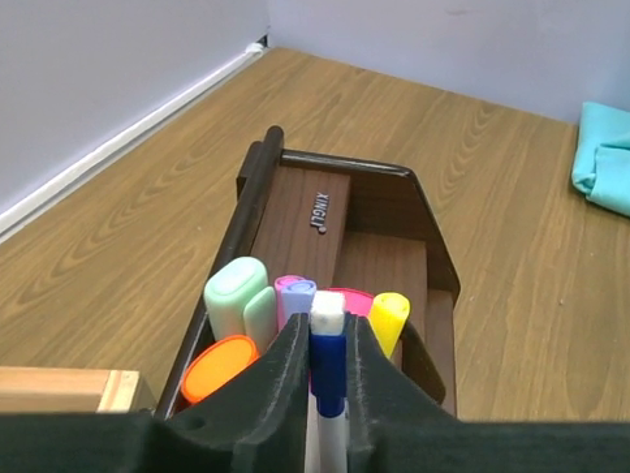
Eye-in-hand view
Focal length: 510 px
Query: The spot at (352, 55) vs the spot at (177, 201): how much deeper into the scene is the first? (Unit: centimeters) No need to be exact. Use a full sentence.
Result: From the camera, the spot at (352, 55) is more distant than the spot at (177, 201) by 24 centimetres.
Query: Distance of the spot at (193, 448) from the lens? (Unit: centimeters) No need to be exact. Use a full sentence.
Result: The distance between the lens and the spot at (193, 448) is 4 centimetres.
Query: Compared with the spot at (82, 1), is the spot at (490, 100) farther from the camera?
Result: Yes.
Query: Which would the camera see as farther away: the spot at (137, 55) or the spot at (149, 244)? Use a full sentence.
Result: In this photo, of the spot at (137, 55) and the spot at (149, 244), the more distant one is the spot at (137, 55).
